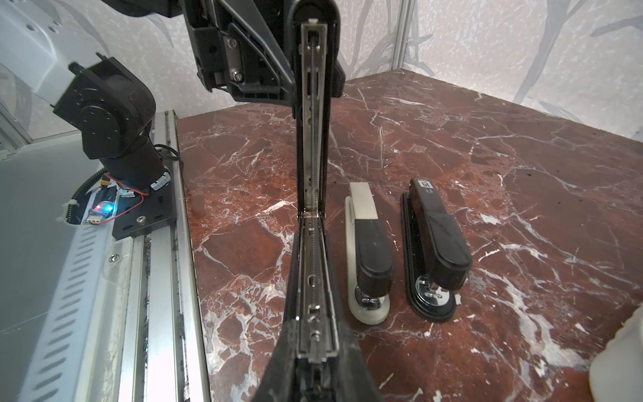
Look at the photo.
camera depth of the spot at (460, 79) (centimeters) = 64.2
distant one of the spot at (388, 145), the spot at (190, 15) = spot at (388, 145)
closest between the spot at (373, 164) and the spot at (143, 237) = spot at (143, 237)
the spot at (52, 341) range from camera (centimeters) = 20.2
